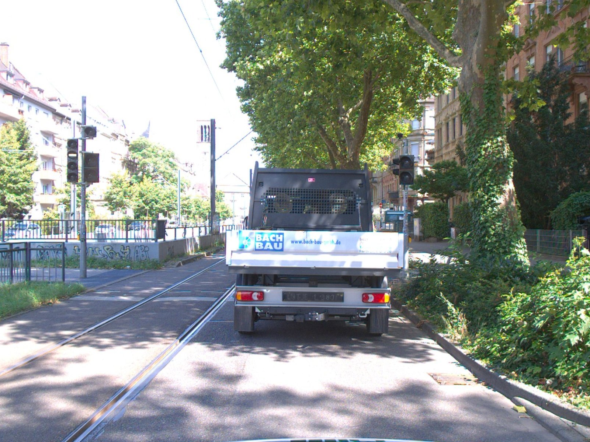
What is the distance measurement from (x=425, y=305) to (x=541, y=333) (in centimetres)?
390

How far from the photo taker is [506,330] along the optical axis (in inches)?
250

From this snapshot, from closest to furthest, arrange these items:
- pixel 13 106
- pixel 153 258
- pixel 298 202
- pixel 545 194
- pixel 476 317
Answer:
pixel 476 317 < pixel 298 202 < pixel 153 258 < pixel 545 194 < pixel 13 106

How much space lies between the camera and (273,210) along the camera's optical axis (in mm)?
9212

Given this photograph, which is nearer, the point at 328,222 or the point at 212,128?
the point at 328,222

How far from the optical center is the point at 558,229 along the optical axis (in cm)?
2165

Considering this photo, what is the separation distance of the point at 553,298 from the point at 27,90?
3022 inches

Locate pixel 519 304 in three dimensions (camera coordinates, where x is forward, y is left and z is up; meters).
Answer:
(6.36, -2.41, -0.85)

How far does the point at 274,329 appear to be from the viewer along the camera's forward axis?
846cm

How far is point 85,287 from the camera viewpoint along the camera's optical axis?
1270 centimetres

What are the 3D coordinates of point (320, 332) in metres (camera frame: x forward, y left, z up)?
(8.01, -0.35, -1.43)

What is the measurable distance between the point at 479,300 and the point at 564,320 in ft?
9.27

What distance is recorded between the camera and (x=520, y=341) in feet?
19.7

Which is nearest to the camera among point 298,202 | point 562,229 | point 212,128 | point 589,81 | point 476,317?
point 476,317

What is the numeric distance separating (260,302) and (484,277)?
3207mm

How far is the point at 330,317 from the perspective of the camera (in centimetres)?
798

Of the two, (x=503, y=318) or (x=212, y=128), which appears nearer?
(x=503, y=318)

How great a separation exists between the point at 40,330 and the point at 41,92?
7498cm

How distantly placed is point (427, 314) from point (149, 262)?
12141mm

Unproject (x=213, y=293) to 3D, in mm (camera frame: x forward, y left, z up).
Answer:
(12619, 1728, -1457)

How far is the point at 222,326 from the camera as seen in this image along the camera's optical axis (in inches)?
341

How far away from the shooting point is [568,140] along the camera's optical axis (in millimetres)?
23907

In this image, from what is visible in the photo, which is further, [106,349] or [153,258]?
[153,258]
